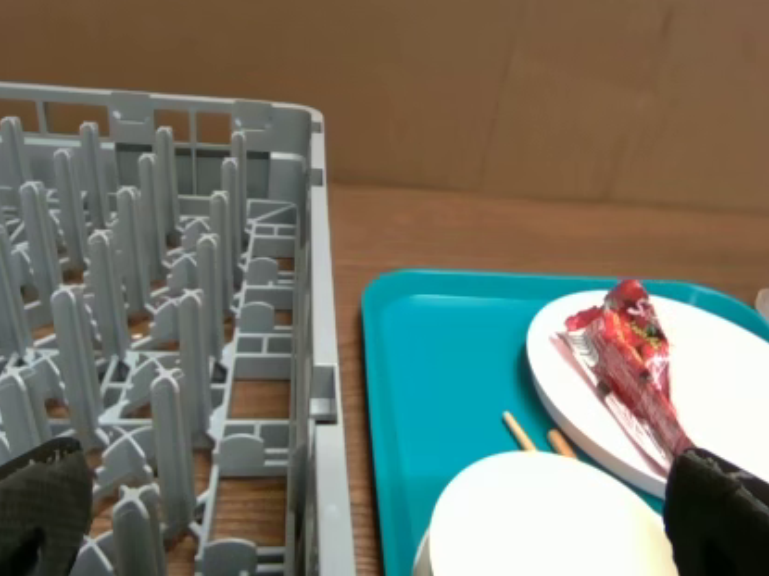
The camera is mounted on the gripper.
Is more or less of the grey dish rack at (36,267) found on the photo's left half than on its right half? more
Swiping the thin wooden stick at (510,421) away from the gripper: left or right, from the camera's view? right
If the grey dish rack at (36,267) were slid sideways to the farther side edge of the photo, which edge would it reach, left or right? right
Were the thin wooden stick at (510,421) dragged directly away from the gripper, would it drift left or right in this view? right
